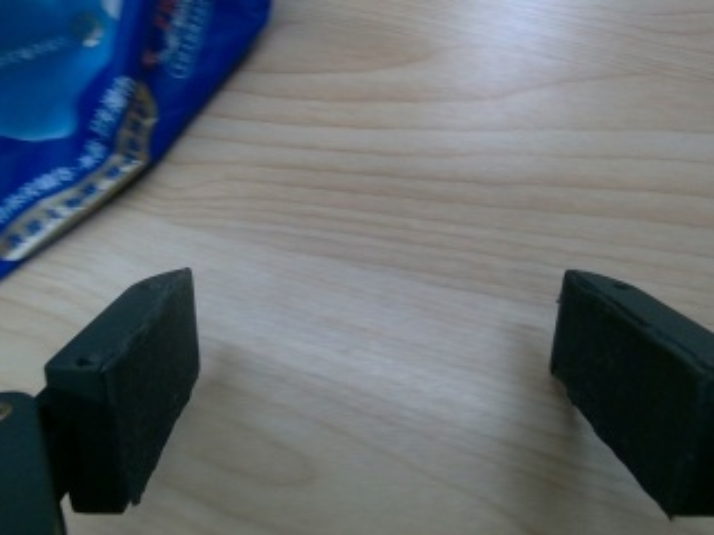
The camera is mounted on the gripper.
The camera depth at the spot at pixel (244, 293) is 11.4 cm.
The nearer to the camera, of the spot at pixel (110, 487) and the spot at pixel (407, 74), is the spot at pixel (110, 487).
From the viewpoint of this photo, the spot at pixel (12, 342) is 10.8 cm away.
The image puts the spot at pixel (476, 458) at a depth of 9.7 cm.
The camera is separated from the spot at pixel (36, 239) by 11.8 cm.
